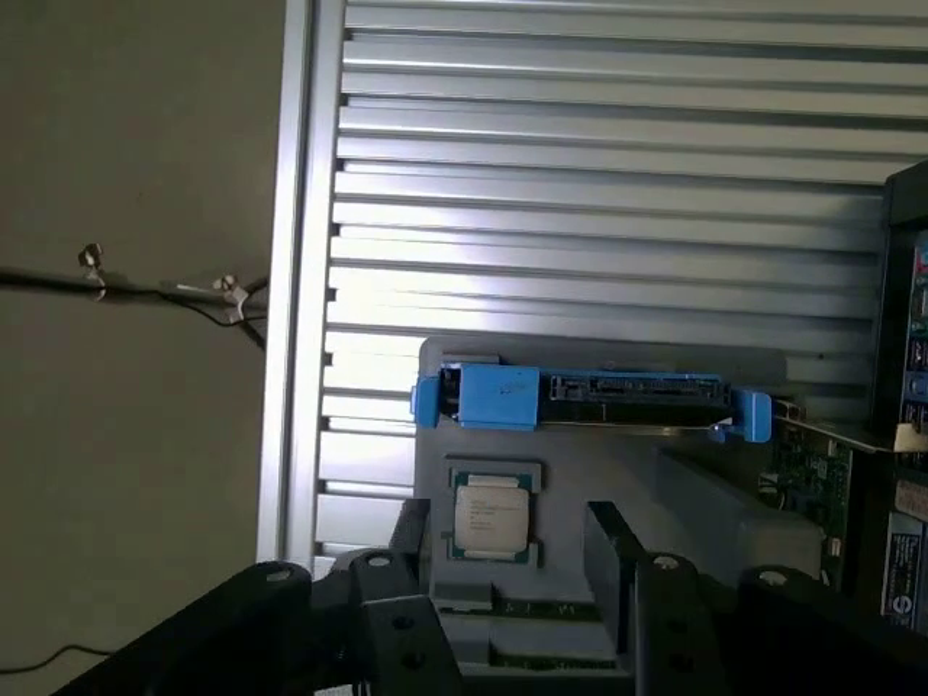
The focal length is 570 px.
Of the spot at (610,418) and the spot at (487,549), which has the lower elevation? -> the spot at (487,549)
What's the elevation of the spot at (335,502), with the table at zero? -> 0.0 cm
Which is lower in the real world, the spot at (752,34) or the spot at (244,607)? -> the spot at (752,34)
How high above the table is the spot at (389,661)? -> 26.9 cm
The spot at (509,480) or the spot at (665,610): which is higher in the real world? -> the spot at (665,610)
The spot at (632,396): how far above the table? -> 15.2 cm
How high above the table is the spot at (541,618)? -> 1.5 cm
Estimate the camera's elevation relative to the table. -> 34.1 cm
